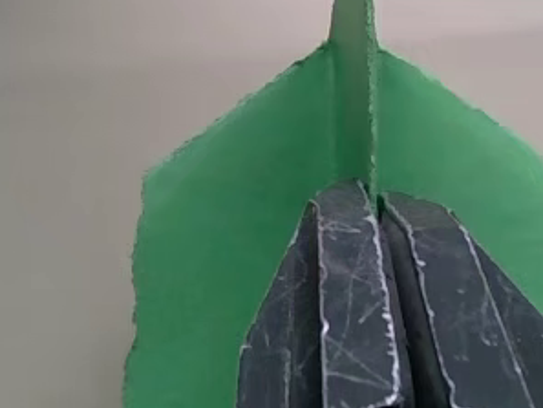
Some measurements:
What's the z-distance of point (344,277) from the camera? 2.7 inches
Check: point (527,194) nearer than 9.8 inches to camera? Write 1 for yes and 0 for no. 1
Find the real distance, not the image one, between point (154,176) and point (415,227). 2.7 inches
